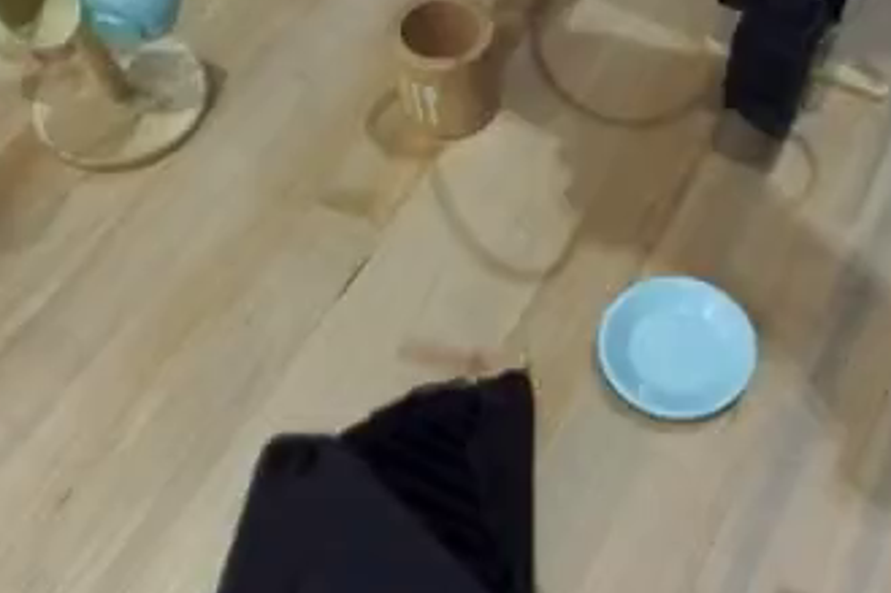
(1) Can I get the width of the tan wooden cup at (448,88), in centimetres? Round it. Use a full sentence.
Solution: Measured across, the tan wooden cup at (448,88) comes to 5 cm.
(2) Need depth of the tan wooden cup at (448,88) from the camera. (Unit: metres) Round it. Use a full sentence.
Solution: From where the picture was taken, the tan wooden cup at (448,88) is about 0.54 m away.
